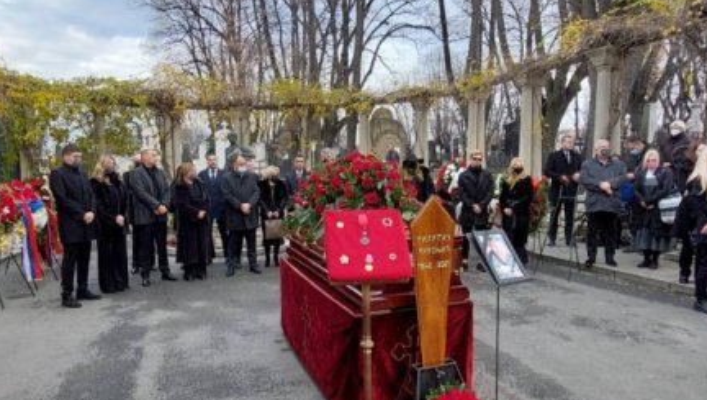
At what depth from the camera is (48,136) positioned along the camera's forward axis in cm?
1234

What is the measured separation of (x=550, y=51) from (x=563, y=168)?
2.85 m

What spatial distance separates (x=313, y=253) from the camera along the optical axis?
4.23 metres

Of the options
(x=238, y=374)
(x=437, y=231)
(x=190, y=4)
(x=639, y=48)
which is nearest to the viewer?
(x=437, y=231)

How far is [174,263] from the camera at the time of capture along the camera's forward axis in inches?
367

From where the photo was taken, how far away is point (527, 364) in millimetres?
4366

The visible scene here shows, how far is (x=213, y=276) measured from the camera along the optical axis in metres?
8.01

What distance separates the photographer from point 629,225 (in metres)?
9.33

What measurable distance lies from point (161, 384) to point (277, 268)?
4.65 metres

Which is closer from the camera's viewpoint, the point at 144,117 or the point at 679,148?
the point at 679,148

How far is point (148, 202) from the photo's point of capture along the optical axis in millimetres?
7466

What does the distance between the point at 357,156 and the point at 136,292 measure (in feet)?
14.1

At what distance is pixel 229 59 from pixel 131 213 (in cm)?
2039

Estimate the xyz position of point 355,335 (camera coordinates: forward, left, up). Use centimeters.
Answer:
(320, -1, -80)

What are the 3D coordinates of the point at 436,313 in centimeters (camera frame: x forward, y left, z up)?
(312, -47, -65)

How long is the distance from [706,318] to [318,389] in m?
4.20

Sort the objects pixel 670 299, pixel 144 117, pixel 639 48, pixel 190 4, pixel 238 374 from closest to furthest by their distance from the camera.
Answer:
pixel 238 374, pixel 670 299, pixel 639 48, pixel 144 117, pixel 190 4

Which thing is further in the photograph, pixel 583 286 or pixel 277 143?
pixel 277 143

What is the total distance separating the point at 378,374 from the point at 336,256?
973 mm

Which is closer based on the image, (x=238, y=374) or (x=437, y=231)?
(x=437, y=231)

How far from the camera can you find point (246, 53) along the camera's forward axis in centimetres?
2580

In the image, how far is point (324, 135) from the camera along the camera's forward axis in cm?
2084

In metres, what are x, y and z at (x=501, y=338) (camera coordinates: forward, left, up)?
(5.03, -1.35, -1.27)
